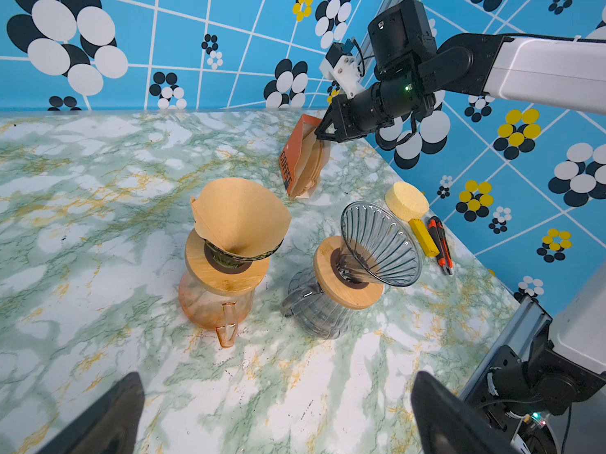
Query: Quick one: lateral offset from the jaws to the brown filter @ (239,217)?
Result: To line the gripper up with the brown filter @ (239,217), it needs to move 39 mm left.
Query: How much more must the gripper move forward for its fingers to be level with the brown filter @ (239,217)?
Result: Along where the gripper points, the separation between its tips and the brown filter @ (239,217) is 233 mm.
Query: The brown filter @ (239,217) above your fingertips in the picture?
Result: Yes.
